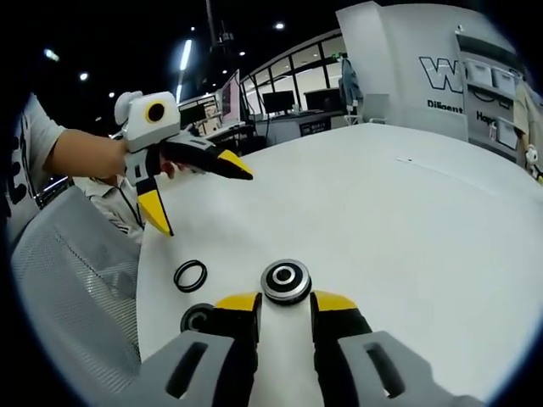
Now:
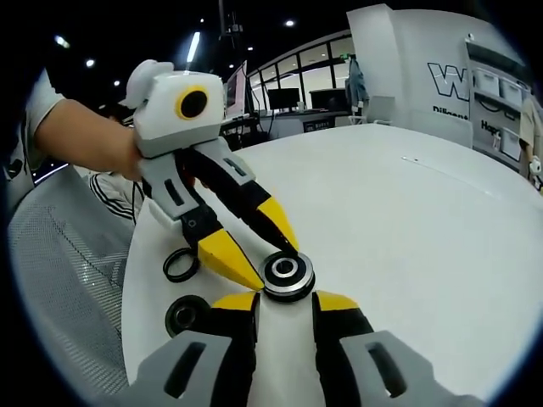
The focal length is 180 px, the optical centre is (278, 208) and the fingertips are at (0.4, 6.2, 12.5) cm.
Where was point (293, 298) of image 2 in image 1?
[292, 302]
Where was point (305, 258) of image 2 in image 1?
[301, 266]
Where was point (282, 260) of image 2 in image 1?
[281, 269]
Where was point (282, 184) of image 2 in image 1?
[280, 192]
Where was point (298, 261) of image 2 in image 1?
[295, 269]
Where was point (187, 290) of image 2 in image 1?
[199, 299]
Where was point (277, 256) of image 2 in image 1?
[276, 265]
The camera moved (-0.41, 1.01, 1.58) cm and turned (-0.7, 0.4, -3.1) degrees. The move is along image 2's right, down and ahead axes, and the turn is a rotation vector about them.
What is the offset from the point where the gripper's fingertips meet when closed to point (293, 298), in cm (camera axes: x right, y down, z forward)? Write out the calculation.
In image 1: (292, 302)
Lens distortion: small
Corrected for the turn = (292, 302) rotated by (0.7, -0.4, 3.1) degrees = (286, 300)
Shift in x = 286 - 293 = -7 px, too small to triangulate
Depth by eye ≈ 11.8 cm
Right of the camera ≈ 1.0 cm
Down from the camera ≈ 6.4 cm
From the fingertips = (right, down, depth) - fingertips = (1.0, 6.4, 11.8) - (0.4, 6.2, 12.5) = (0.6, 0.2, -0.7) cm
Between the fingers? yes
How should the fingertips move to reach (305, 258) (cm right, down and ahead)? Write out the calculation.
In image 1: (301, 266)
Lens distortion: small
Corrected for the turn = (301, 266) rotated by (0.7, -0.4, 3.1) degrees = (297, 265)
Shift in x = 297 - 305 = -8 px, too small to triangulate
Depth by eye ≈ 13.5 cm
Right of the camera = (x - centre x) * depth / focal length = (305 - 278) * 13.5 / 180 = 2.0 cm
Down from the camera = (y - centre y) * depth / focal length = (258 - 208) * 13.5 / 180 = 3.8 cm
From the fingertips = (right, down, depth) - fingertips = (2.0, 3.8, 13.5) - (0.4, 6.2, 12.5) = (1.6, -2.4, 1.0) cm
Between the fingers? no
